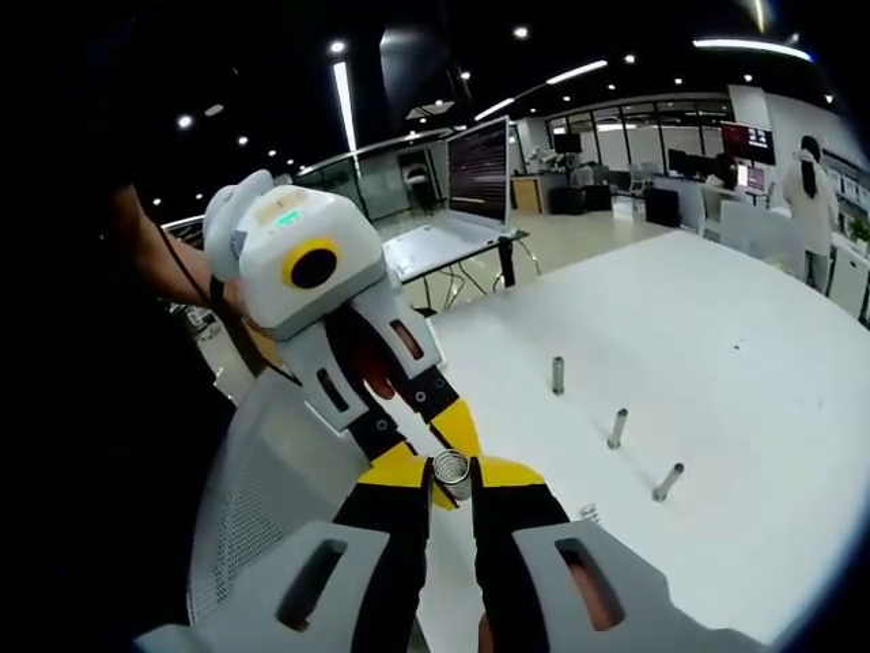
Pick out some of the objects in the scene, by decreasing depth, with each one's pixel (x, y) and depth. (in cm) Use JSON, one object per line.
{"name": "white mesh chair", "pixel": [586, 174], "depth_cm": 420.8}
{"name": "computer monitor", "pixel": [567, 143], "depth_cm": 409.2}
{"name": "white mesh chair", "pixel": [639, 178], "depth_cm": 384.5}
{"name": "white desk", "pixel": [418, 253], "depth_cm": 60.0}
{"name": "computer monitor", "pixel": [477, 158], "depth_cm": 56.8}
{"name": "metal cylinder", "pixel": [558, 363], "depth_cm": 33.5}
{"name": "metal cylinder", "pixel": [613, 441], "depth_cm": 26.3}
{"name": "white mesh chair", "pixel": [277, 470], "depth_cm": 23.9}
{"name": "metal cylinder", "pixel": [450, 468], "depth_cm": 11.7}

